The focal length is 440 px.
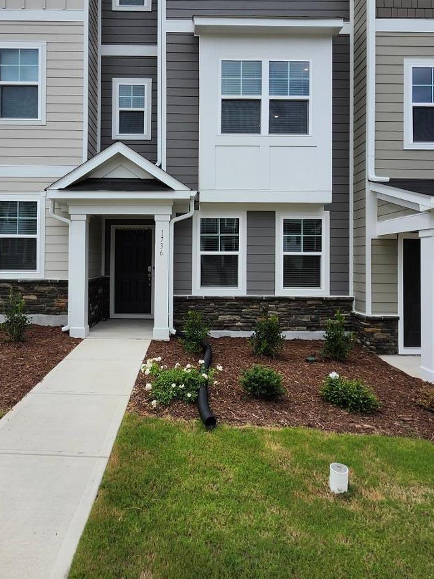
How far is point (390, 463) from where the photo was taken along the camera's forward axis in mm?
4120

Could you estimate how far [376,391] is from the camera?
617cm

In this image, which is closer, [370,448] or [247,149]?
[370,448]

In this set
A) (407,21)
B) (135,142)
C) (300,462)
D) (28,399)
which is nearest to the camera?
(300,462)

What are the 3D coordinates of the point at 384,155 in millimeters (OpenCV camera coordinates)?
(3153, -2569, 8486)

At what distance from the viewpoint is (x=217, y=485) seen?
138 inches

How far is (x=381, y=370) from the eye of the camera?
7242mm

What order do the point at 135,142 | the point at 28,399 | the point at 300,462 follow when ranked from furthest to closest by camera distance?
1. the point at 135,142
2. the point at 28,399
3. the point at 300,462

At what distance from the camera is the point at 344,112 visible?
907 cm

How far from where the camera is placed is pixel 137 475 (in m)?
3.60

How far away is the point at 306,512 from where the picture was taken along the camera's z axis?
10.7 feet

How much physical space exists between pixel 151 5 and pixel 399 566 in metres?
11.1

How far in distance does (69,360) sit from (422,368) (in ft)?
17.5

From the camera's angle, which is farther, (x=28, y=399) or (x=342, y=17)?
(x=342, y=17)

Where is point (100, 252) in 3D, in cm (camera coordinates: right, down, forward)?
(-269, -86, 998)

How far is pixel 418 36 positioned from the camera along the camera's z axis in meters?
8.36

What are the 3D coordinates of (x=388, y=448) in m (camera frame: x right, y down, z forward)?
(1.61, 1.48, 4.43)

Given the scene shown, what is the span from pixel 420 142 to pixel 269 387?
19.6 feet

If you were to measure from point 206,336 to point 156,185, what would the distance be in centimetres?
300

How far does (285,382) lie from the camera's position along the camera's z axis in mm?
6247

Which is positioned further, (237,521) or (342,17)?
(342,17)

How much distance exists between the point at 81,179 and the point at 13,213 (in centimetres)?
188

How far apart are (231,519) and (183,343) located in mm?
4525
